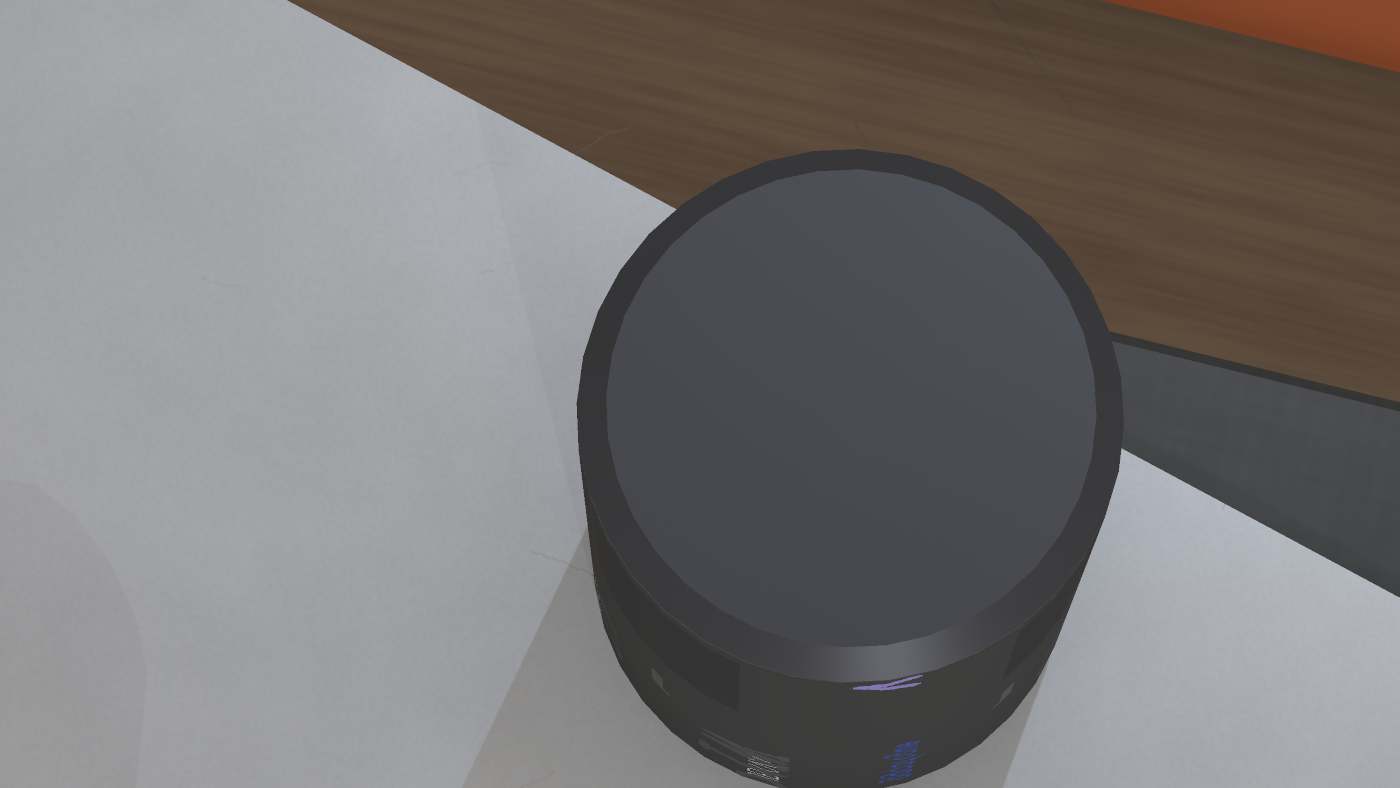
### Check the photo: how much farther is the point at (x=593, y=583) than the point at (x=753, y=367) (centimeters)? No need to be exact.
Around 11 centimetres

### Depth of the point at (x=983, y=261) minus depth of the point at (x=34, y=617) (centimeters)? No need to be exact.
Around -10 centimetres

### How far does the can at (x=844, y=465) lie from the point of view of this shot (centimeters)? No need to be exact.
Around 66 centimetres

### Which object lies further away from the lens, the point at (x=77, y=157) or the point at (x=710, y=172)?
The point at (x=710, y=172)

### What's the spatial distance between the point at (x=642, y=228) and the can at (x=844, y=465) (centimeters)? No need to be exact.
Around 13 centimetres

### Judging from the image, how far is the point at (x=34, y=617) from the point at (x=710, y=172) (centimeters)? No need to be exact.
Around 88 centimetres

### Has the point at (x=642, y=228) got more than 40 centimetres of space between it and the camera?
Yep

